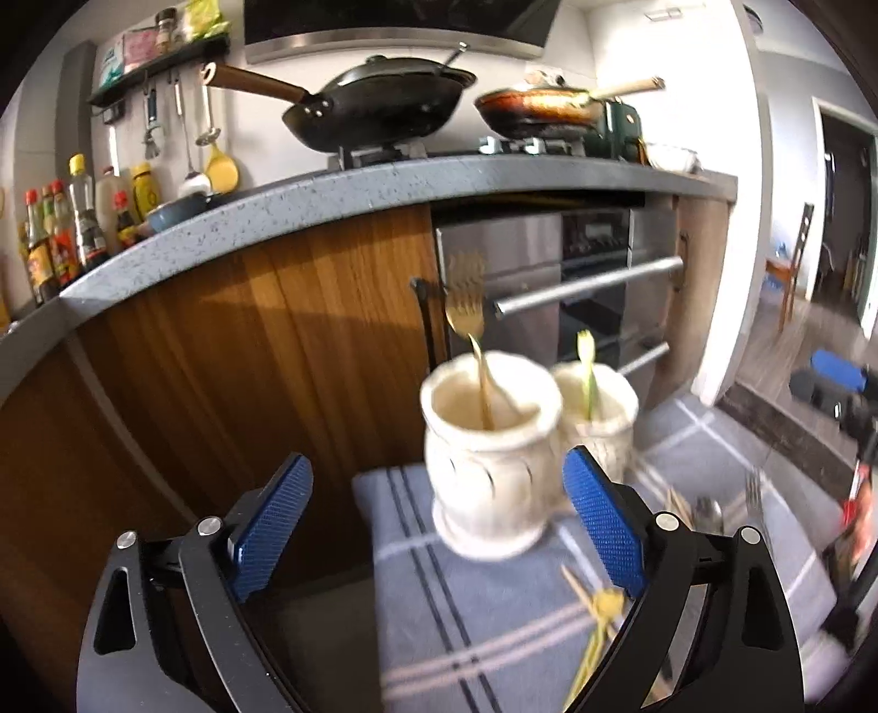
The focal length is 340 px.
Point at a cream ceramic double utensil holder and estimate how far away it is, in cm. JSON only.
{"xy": [495, 484], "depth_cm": 18.6}
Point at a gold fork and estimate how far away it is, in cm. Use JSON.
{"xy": [465, 295], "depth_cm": 22.4}
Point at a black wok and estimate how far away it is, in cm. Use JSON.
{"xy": [382, 102], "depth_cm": 40.2}
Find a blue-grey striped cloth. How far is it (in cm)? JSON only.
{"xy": [471, 637], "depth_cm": 19.2}
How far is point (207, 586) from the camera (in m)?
0.045
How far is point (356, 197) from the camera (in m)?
0.292
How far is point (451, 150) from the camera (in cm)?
85.0
